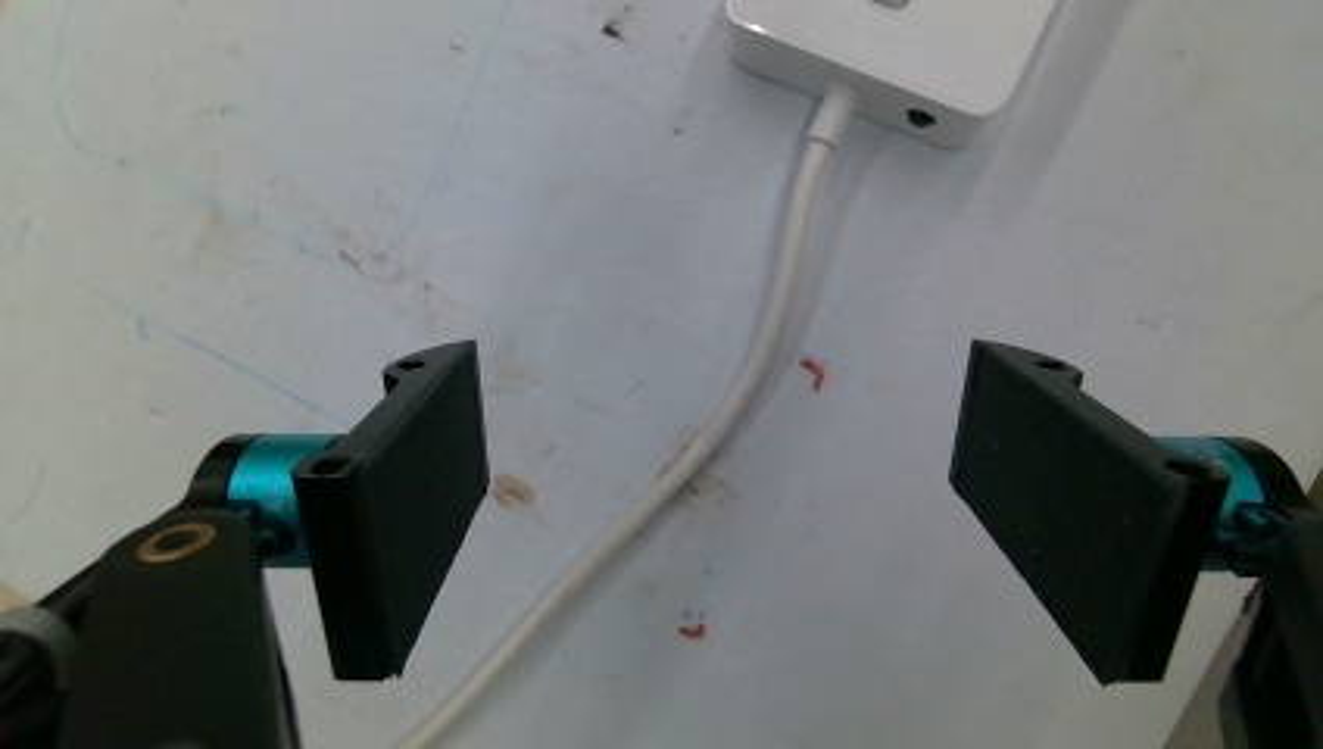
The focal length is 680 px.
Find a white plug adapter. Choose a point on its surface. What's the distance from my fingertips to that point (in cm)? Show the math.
Where the fingertips would meet: at (722, 386), depth ≈ 11.2 cm
White plug adapter: at (931, 54), depth ≈ 18.8 cm
Ahead = object depth - fingertip depth = 18.8 - 11.2 = 7.6 cm
Right of the fingertips ≈ 6.5 cm
Down from the fingertips ≈ -9.1 cm
Distance = sqrt(ahead^2 + right^2 + down^2) = sqrt(7.6^2 + 6.5^2 + (-9.1)^2) = 13.5 cm
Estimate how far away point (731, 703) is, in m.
0.23
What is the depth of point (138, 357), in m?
0.27
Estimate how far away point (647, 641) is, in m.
0.23
